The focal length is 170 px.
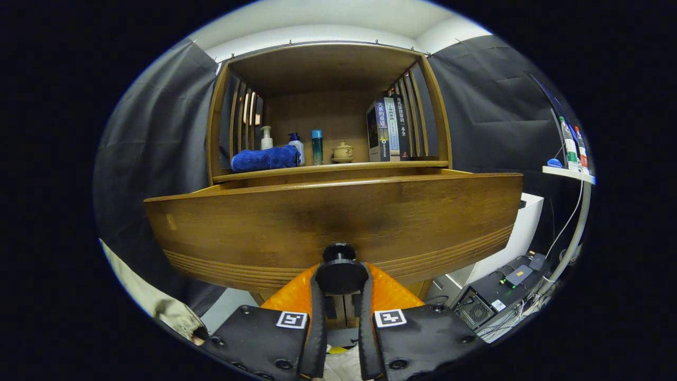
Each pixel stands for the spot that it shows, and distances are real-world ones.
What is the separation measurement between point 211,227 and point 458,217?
0.269 metres

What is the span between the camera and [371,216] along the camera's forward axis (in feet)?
0.495

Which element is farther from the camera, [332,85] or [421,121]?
[332,85]

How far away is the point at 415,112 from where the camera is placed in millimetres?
452

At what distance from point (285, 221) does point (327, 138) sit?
1.931 feet

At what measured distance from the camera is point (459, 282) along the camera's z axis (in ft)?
1.270

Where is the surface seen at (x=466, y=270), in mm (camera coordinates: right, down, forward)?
(365, 246, 372)

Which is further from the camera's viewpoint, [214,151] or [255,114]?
[255,114]

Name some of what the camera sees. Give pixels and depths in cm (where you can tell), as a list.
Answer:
- blue towel [264,159]: 37.4 cm
- round dark knob [339,253]
- cabinet [328,106]: 62.1 cm
- drawer [333,223]: 15.0 cm
- countertop [328,168]: 32.6 cm

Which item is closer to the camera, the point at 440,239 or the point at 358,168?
the point at 440,239

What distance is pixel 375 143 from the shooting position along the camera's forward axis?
571 mm

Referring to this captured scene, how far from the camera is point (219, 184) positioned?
0.317 meters

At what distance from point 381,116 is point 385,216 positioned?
47.8 centimetres

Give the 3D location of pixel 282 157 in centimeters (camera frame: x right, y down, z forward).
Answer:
(-14.6, -11.0, 38.5)

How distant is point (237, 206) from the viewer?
0.457 feet

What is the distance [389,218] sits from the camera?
6.03 inches

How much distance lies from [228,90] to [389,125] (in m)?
1.210

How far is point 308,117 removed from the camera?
24.57 inches
